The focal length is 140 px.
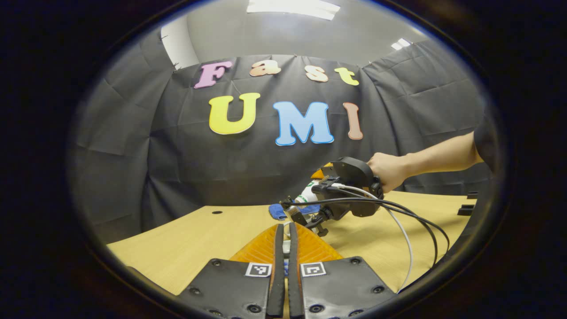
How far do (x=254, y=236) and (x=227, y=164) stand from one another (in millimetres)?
524

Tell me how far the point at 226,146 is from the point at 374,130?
1041 millimetres

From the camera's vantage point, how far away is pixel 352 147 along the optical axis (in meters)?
0.892

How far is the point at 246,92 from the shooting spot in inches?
32.74

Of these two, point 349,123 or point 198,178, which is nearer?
point 198,178

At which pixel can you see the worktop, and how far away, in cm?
(195, 239), 31.6 cm

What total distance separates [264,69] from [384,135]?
1.094 meters

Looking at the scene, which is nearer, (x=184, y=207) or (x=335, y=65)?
(x=184, y=207)

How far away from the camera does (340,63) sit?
0.994 meters

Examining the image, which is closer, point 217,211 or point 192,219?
point 192,219

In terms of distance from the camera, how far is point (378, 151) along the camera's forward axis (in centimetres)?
89.7

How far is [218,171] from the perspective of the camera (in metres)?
0.774

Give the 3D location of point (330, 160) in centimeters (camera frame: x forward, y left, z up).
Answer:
(85.3, -27.1, 1.6)

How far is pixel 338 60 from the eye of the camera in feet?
3.362

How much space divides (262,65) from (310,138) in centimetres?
80.5

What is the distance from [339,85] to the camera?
3.076 feet

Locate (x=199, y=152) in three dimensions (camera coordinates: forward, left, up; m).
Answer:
(0.756, 0.529, 0.071)

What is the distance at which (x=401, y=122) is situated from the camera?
763 millimetres
